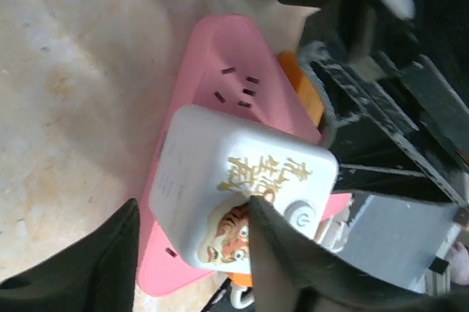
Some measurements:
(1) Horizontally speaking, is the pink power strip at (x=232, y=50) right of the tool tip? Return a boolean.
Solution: True
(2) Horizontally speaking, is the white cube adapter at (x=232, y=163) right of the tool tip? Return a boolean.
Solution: True
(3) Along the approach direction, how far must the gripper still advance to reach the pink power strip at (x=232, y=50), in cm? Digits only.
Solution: 8
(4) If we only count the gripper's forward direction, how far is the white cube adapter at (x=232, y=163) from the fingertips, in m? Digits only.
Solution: 0.01
